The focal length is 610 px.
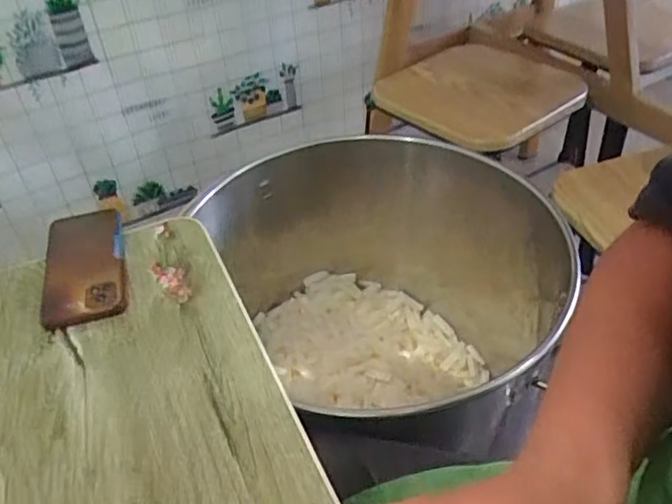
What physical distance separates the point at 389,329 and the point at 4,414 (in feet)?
2.029

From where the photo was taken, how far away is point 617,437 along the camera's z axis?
26.6 centimetres

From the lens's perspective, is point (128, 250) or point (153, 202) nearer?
point (128, 250)

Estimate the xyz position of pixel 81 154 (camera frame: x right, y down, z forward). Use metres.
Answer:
(-0.481, -0.183, 1.151)

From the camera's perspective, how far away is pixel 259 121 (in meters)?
1.302

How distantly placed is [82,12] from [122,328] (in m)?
0.728

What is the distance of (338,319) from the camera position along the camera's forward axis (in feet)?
3.207

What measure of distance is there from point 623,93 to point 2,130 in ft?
3.466

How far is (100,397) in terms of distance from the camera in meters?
0.501

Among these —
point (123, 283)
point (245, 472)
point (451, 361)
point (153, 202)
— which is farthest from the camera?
point (153, 202)

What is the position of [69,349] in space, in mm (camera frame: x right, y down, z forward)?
(-238, 87, 544)

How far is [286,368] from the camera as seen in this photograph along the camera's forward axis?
2.959 ft

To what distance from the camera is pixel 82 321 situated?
577 mm

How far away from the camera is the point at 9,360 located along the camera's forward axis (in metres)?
0.540

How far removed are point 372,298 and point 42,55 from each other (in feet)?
2.278

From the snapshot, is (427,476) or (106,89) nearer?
(427,476)

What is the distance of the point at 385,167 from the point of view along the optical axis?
0.905 metres

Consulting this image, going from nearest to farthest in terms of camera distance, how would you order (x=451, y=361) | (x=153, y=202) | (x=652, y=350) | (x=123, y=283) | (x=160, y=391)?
(x=652, y=350)
(x=160, y=391)
(x=123, y=283)
(x=451, y=361)
(x=153, y=202)

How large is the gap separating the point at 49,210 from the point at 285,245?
0.493m

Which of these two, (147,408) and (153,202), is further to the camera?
(153,202)

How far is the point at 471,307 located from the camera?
1.063m

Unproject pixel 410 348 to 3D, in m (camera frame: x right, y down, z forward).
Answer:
(0.121, 0.158, 1.005)

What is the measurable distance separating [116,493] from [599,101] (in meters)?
0.929
